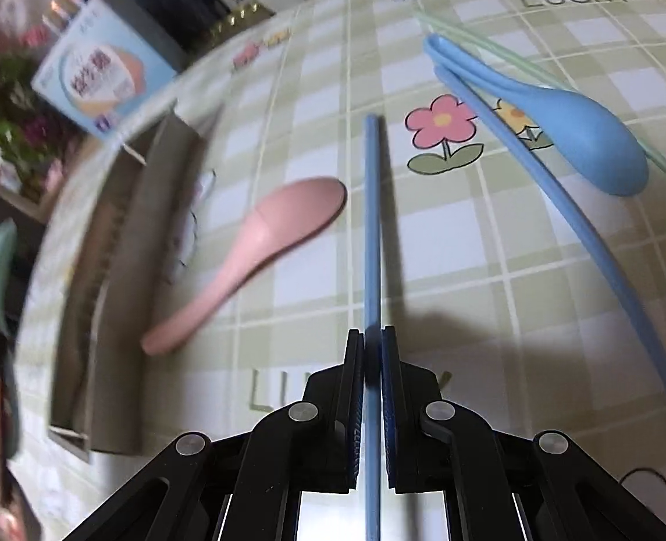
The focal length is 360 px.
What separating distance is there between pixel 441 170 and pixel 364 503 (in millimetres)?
148

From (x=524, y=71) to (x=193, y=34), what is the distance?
0.653 meters

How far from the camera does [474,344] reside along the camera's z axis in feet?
0.400

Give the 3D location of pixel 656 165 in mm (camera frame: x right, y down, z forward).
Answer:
(138, -45, 103)

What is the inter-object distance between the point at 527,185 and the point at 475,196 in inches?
0.94

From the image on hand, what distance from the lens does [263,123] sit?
0.249m

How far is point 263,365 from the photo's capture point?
0.164 meters

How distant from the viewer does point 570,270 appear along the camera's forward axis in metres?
0.112

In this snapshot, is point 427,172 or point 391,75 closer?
point 427,172

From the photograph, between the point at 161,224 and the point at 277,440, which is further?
the point at 161,224

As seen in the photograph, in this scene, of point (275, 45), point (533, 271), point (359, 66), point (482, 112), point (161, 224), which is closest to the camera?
point (533, 271)

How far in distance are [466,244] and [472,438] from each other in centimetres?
8.9

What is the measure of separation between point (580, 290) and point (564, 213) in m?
0.032

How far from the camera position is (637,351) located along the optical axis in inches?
3.49

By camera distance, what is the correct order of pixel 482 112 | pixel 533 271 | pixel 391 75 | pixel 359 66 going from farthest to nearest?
pixel 359 66, pixel 391 75, pixel 482 112, pixel 533 271

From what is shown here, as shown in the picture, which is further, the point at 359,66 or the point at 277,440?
the point at 359,66

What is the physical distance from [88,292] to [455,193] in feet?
0.947

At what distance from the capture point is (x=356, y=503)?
0.118 meters

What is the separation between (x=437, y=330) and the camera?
131 mm

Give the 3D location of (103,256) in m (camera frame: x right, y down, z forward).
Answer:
(-0.206, -0.010, 0.275)

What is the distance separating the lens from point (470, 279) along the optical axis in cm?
13.2

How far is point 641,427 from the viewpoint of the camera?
7.8 cm

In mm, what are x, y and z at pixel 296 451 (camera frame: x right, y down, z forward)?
(-9, 40, 72)
